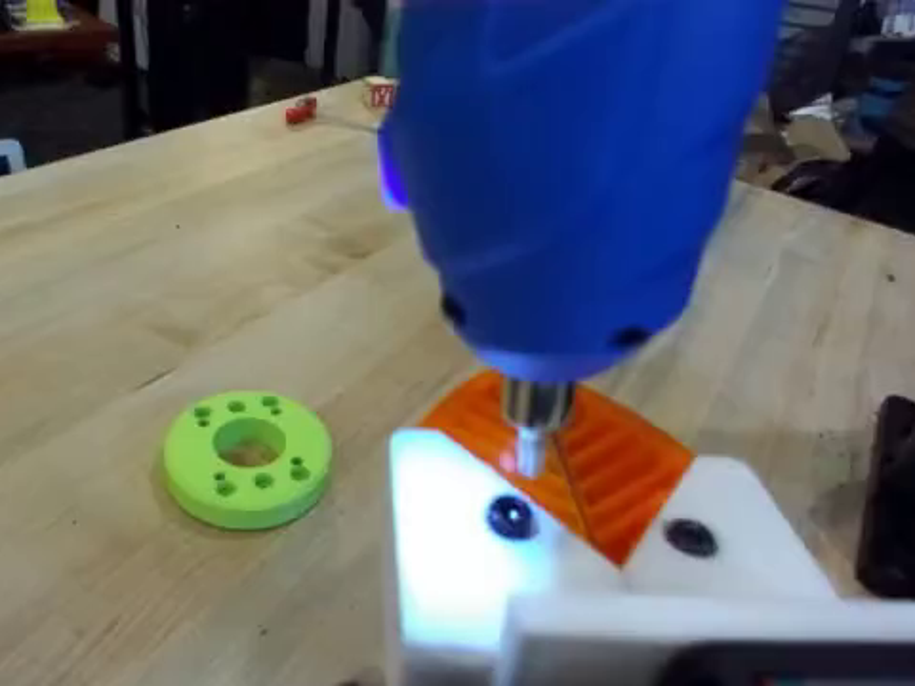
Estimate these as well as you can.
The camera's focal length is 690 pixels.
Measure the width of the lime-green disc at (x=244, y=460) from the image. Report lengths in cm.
8.7 cm
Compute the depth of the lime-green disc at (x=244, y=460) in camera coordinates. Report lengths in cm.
38.0 cm
